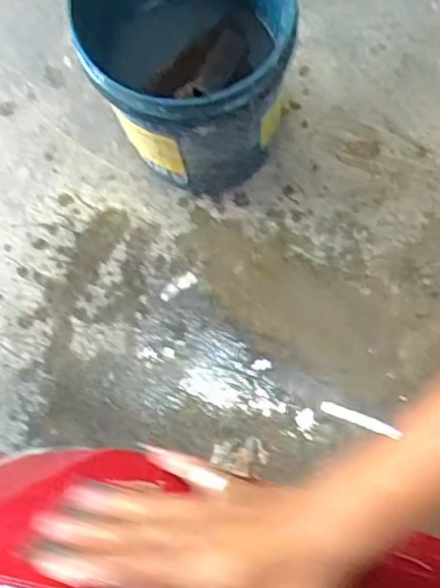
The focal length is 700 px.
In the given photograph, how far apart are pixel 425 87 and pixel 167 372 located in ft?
2.366

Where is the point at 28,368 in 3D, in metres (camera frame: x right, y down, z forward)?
(-0.325, 0.131, 1.241)

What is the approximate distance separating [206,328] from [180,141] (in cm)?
31.3

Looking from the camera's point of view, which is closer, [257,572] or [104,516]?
[257,572]

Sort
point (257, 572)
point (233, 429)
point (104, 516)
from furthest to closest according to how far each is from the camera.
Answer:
point (233, 429) > point (104, 516) > point (257, 572)

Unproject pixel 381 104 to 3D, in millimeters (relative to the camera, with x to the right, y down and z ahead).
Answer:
(307, -353, 1354)

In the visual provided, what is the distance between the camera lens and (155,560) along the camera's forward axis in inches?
15.50

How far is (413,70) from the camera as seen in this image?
1.368 metres

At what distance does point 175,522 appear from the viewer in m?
0.423

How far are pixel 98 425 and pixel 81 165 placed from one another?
49.0cm

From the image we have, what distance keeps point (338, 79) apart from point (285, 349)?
1.758 ft

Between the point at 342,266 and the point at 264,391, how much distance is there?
0.264 metres

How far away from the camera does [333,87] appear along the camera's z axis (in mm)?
1371

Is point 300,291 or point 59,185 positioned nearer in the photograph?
point 300,291

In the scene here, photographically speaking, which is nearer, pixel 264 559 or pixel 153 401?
pixel 264 559

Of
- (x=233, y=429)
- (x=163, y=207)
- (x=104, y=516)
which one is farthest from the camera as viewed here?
(x=163, y=207)

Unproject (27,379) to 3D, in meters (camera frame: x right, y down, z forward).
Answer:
(-0.327, 0.150, 1.238)

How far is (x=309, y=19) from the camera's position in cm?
142.0

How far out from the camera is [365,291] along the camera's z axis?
1229mm

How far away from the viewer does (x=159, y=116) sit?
1.036m

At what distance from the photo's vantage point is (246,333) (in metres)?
1.230

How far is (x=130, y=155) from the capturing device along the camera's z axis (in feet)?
4.453

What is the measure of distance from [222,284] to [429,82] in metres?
0.559
